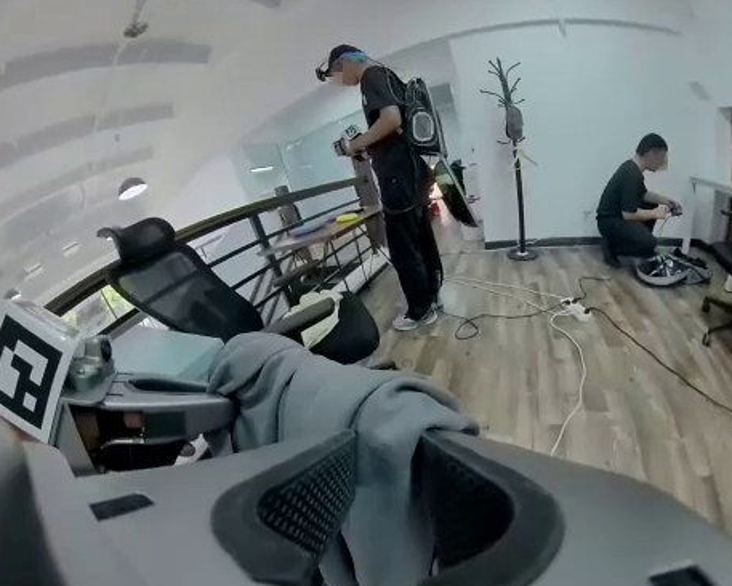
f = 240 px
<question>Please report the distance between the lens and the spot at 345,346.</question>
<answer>0.76 m</answer>
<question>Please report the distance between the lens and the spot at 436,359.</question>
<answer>1.22 m</answer>
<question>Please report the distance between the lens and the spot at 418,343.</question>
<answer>1.37 m</answer>
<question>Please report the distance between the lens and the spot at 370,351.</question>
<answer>0.77 m</answer>
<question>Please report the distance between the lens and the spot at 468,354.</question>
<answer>1.17 m</answer>
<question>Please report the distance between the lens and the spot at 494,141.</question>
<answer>1.82 m</answer>
